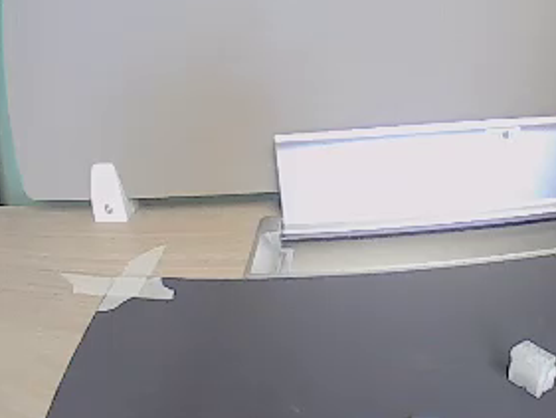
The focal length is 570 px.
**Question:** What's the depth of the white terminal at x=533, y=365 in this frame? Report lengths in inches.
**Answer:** 10.0 in.

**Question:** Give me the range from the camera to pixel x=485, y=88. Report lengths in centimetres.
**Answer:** 45.8 cm.

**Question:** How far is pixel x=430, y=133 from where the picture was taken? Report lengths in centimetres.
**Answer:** 47.0 cm.

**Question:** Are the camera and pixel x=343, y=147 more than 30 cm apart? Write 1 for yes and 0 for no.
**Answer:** 1

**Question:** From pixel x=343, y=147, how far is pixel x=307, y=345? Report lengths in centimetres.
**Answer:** 21.0 cm.

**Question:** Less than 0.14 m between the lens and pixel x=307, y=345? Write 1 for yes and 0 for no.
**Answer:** 0

